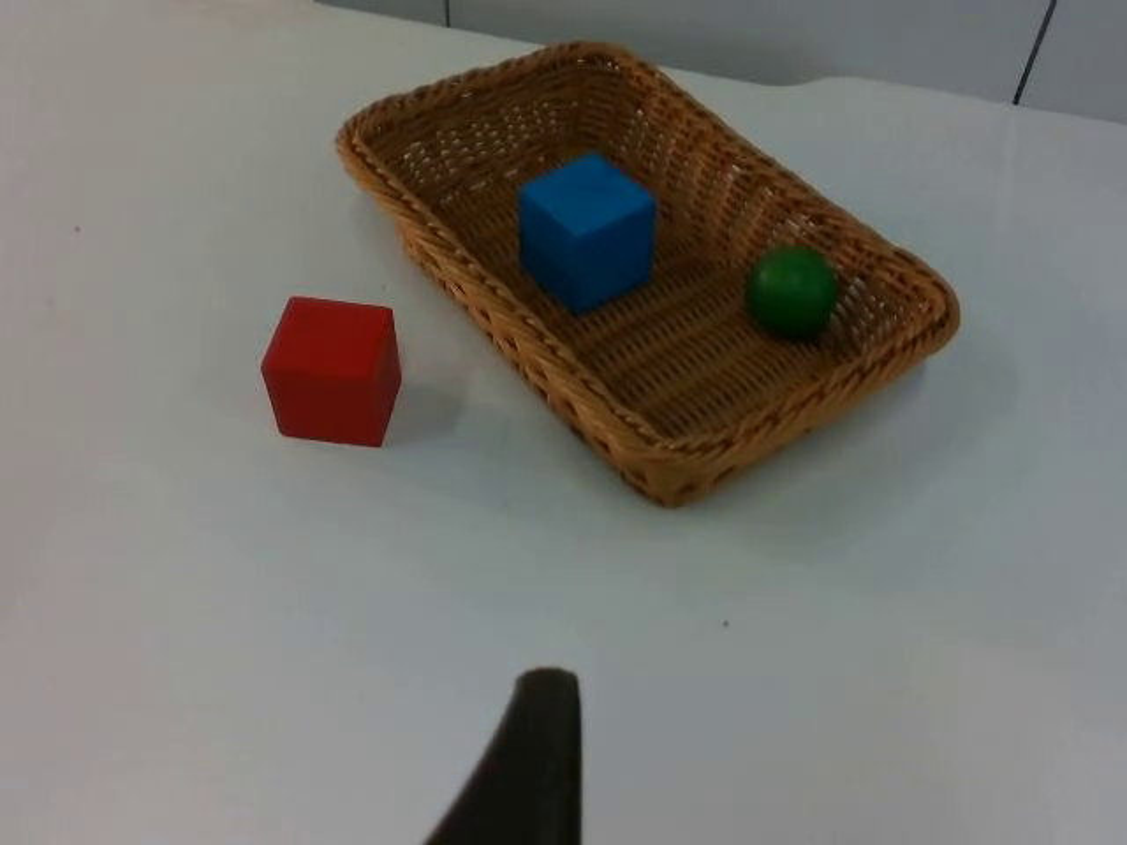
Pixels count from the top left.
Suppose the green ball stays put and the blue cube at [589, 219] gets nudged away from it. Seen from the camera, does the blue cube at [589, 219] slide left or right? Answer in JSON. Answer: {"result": "left"}
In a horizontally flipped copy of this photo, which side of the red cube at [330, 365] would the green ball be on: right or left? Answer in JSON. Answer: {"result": "left"}
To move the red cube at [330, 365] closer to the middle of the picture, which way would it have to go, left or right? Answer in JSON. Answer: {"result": "right"}
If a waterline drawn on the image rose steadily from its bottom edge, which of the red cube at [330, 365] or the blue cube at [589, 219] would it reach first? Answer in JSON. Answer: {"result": "the red cube"}
